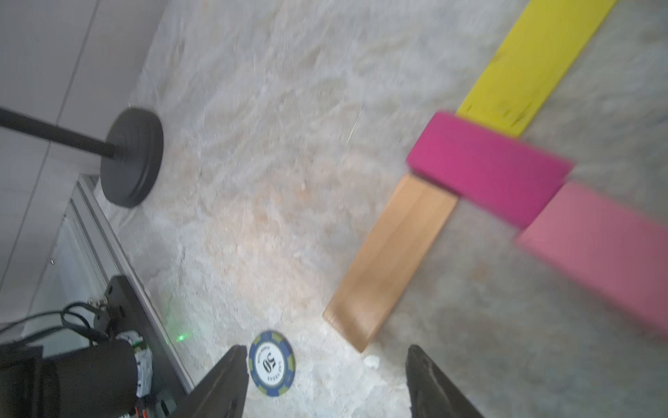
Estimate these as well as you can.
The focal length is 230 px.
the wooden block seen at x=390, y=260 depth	12.6 centimetres
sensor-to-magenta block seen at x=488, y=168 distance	10.8 centimetres
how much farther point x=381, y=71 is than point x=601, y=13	5.7 centimetres
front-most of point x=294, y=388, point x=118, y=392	Point x=294, y=388
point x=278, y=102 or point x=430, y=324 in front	Point x=430, y=324
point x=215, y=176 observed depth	22.4 centimetres
